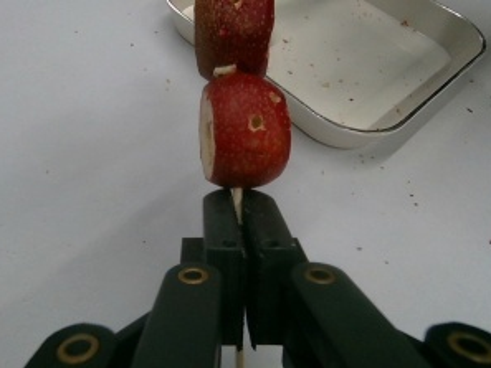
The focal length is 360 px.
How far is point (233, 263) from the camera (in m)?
0.076
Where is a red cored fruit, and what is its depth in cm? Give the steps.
Location: (245, 119)
Edge pixels: (245, 75), (245, 187)
Span in pixels = 187 - 75 = 112 px
Actual span ≈ 2.7 cm
Distance = focal length × actual span / span in pixels = 360 × 2.7 / 112 = 8.7 cm
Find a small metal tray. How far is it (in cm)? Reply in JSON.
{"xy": [372, 56], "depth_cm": 21.3}
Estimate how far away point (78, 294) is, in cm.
12.1
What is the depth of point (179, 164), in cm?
15.6
